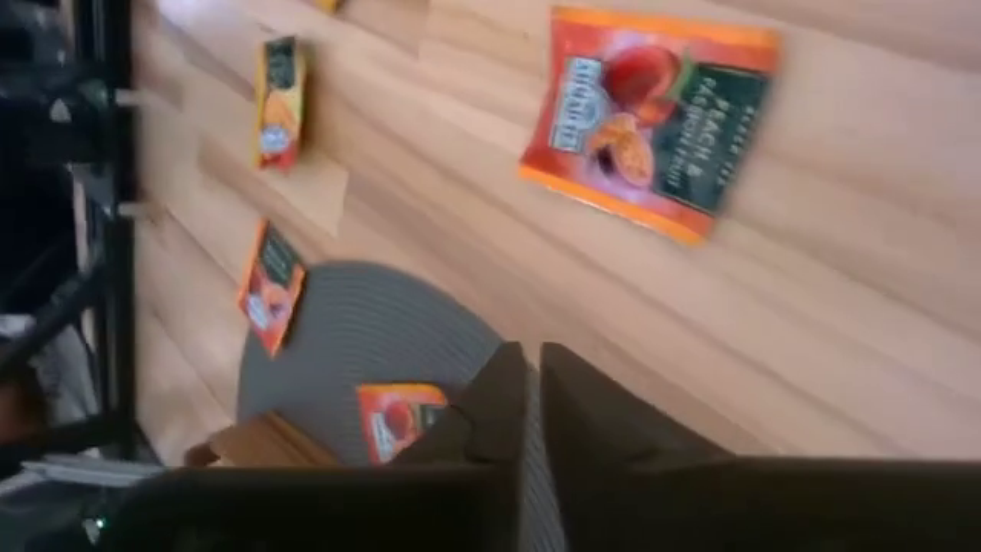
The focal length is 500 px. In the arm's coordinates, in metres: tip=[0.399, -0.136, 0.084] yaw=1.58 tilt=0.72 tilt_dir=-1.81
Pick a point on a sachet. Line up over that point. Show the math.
Sachet: at (652, 123)
Spot straight below the gripper: (677, 294)
Gap right in the picture ≈ -0.011 m
Gap up in the picture ≈ 0.058 m
Picture right, in the arm's axes = (cos(yaw), sin(yaw)) = (cos(1.58), sin(1.58)) = (-0.009, 1.000)
Picture up, in the arm's axes = (-sin(yaw), cos(yaw)) = (-1.000, -0.009)
Move = gap right × picture right + gap up × picture up = -0.011 × (-0.009, 1.000) + 0.058 × (-1.000, -0.009) = (-0.058, -0.012) m
Target = tip + move = (0.399, -0.136) + (-0.058, -0.012) = (0.341, -0.148) m
Distance to move = √((-0.058)² + (-0.012)²) = 0.059 m
Lined up to begin with (within 0.02 m)? 0.059 ≥ 0.02, so no
